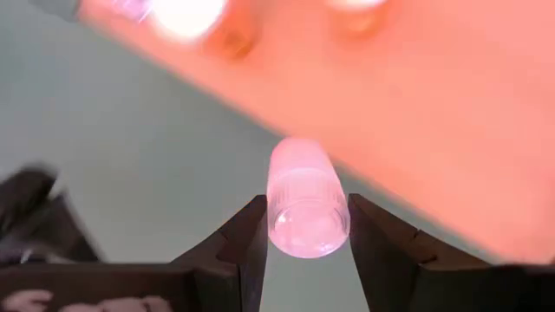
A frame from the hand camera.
Let me check the distance from the small pale pink bottle seen at (303, 198) to the point at (47, 278). No need to be exact.
8 cm

Give an estimate of the distance between the point at (395, 66) and the point at (454, 225). No need to be exact.
12 cm

Hey, which is nearer the camera, the point at (454, 225) or the small pale pink bottle seen at (303, 198)?
The small pale pink bottle seen at (303, 198)

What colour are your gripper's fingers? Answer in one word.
Black

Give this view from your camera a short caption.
Pink object between gripper fingers

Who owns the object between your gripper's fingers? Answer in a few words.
Can't tell from the photo.

Checking: how far is the point at (47, 278) from my camera right now? No need to be exact.
3 cm

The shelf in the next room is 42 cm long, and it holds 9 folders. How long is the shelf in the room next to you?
The shelf is 42 cm long.

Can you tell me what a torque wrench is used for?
It is used to tighten a bolt or nut to a set torque.

